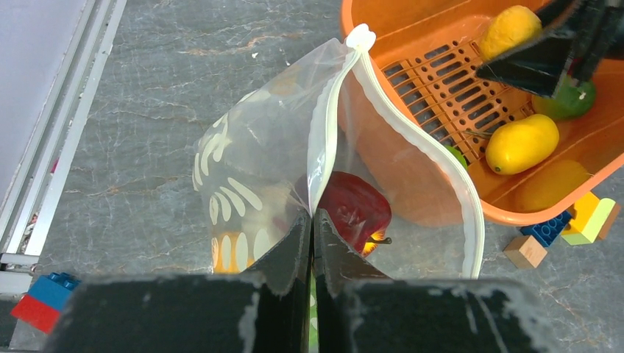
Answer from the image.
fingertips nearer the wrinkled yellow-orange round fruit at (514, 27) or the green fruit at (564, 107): The wrinkled yellow-orange round fruit.
